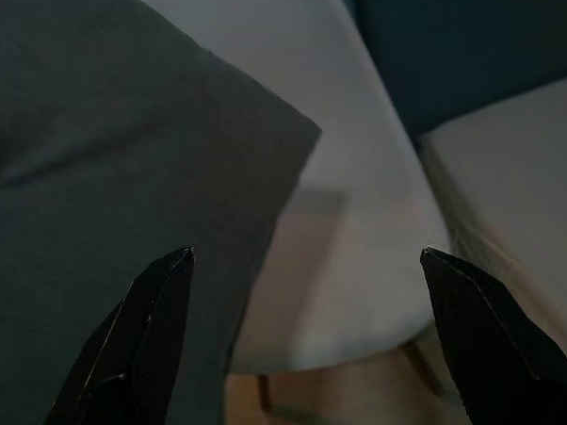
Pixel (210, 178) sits 30.6 centimeters from the camera.
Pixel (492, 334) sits 7.9 centimeters from the camera.
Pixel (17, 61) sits 23.1 centimeters from the camera.
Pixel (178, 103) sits 29.6 centimeters from the camera.
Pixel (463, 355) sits 9.0 centimeters from the camera.
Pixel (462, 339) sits 9.1 centimeters from the camera.
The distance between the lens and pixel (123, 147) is 26.0 centimeters.
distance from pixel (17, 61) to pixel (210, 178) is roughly 14.6 centimeters
